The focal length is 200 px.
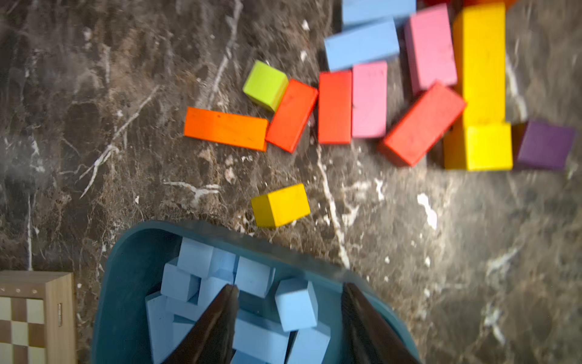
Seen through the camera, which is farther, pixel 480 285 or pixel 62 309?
pixel 62 309

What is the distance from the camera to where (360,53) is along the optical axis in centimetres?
18.1

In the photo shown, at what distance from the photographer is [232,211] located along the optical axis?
0.22m

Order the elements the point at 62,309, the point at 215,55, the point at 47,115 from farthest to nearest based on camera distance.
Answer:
the point at 47,115
the point at 62,309
the point at 215,55

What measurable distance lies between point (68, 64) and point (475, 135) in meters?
0.45

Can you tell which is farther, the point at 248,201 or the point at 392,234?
the point at 248,201

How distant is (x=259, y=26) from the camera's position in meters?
0.21

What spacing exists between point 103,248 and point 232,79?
251 millimetres

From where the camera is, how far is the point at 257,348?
0.19m

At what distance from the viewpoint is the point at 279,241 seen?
0.21 meters

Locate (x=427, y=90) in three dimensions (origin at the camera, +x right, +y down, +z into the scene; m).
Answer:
(0.110, -0.062, 0.159)

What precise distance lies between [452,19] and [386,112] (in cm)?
9.3

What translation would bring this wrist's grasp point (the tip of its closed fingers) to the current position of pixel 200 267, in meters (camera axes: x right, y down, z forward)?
(-0.073, 0.022, 0.079)

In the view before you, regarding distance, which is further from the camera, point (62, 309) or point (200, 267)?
point (62, 309)

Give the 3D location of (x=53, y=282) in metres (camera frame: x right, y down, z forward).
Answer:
(-0.276, 0.118, 0.241)

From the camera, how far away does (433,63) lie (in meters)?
0.17

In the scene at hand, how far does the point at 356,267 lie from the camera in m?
0.20

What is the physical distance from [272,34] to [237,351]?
11.76 inches

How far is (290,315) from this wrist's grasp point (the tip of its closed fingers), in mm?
99

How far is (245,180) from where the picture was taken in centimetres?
21.7

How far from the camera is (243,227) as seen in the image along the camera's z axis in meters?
0.22

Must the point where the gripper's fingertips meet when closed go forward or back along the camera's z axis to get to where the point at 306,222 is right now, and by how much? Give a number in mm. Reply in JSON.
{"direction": "forward", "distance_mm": 110}

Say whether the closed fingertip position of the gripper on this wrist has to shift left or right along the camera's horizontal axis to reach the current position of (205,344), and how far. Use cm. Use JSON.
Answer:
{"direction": "left", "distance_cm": 2.5}

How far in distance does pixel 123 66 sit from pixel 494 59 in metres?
0.38

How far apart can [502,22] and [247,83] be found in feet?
0.69

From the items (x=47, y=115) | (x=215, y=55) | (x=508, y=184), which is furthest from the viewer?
(x=47, y=115)

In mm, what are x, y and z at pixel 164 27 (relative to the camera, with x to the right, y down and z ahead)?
(-141, -162, 237)
